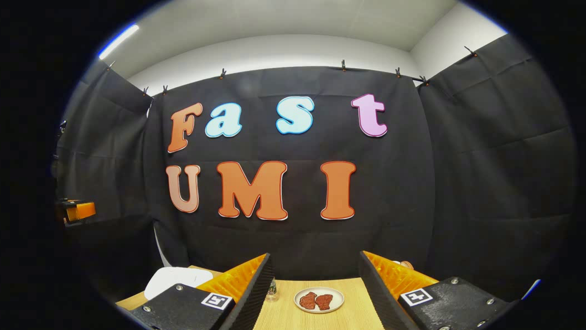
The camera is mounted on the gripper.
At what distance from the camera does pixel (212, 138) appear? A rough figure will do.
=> about 34 in
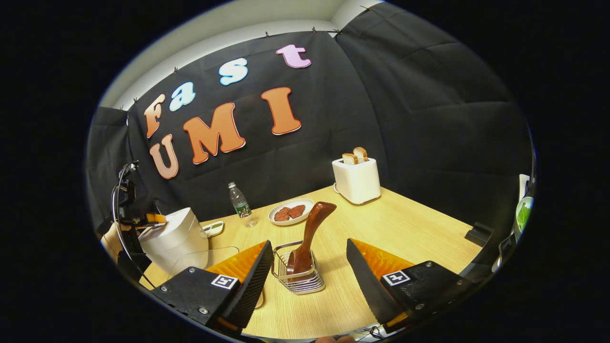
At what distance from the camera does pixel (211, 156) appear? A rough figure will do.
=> about 28 in
